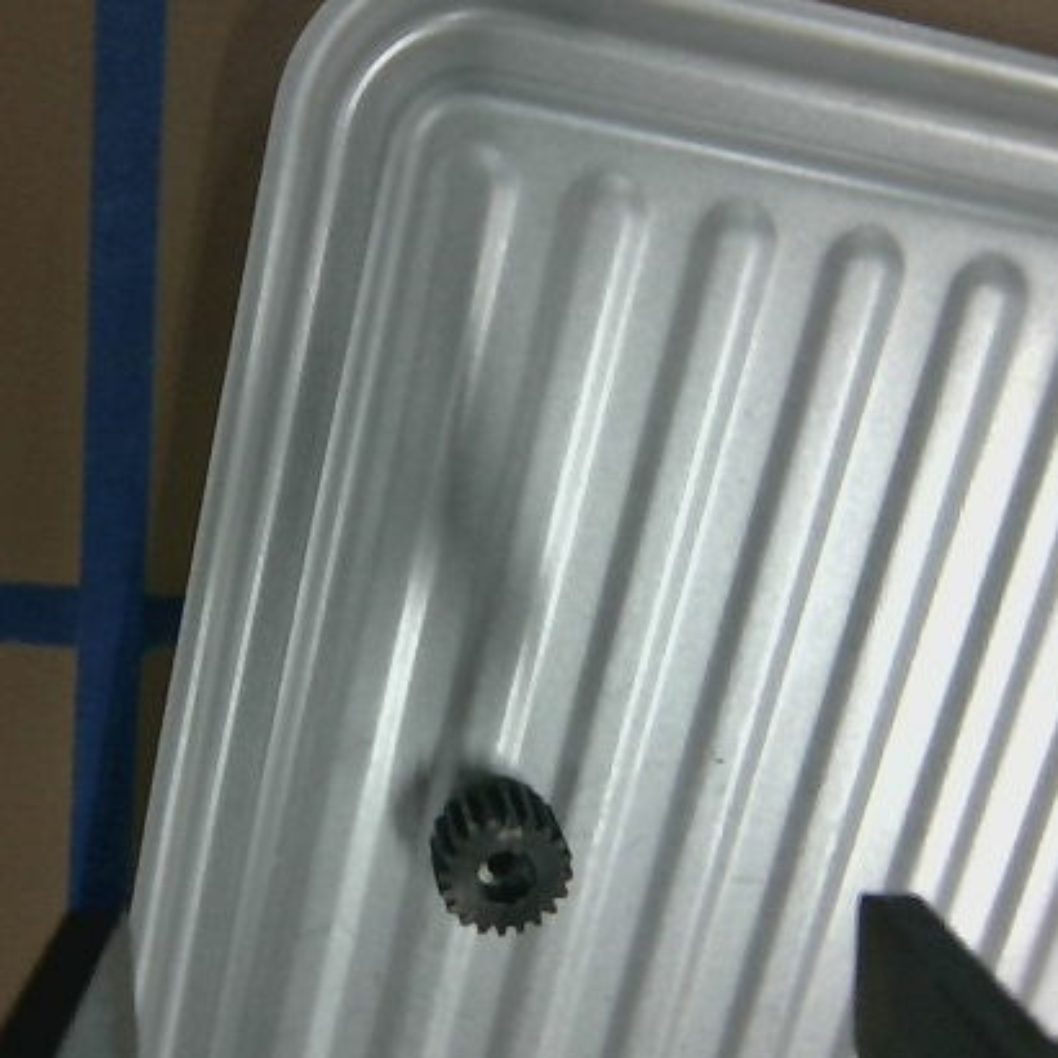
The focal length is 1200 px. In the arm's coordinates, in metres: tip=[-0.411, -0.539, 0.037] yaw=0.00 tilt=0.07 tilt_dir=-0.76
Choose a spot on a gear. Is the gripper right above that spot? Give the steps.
Gear: at (499, 842)
Going straight down, the gripper lands at: (467, 849)
Error right in the picture ≈ 0.005 m
Error up in the picture ≈ 0.001 m
Picture right, in the arm's axes = (cos(yaw), sin(yaw)) = (cos(0.00), sin(0.00)) = (1.000, 0.000)
Picture up, in the arm's axes = (-sin(yaw), cos(yaw)) = (0.000, 1.000)
Move = error right · picture right + error up · picture up = 0.005 · (1.000, 0.000) + 0.001 · (0.000, 1.000) = (0.005, 0.001) m
Goal = tip + move = (-0.411, -0.539) + (0.005, 0.001) = (-0.406, -0.538) m
Length of the move = √(0.005² + 0.001²) = 0.005 m
Lined up (within 0.02 m)? 0.005 < 0.02, so yes
